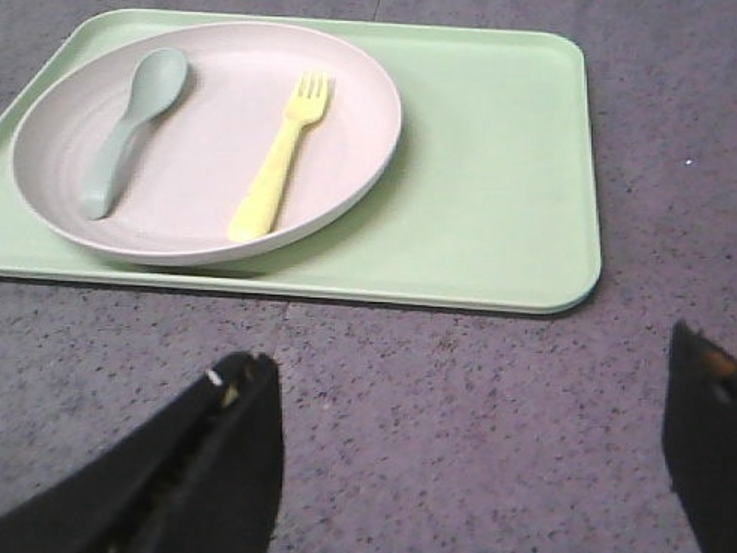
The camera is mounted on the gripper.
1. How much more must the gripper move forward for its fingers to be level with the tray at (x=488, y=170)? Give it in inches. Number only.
13.3
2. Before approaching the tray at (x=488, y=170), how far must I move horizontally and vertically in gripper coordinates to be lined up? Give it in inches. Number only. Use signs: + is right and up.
[0.6, -2.9]
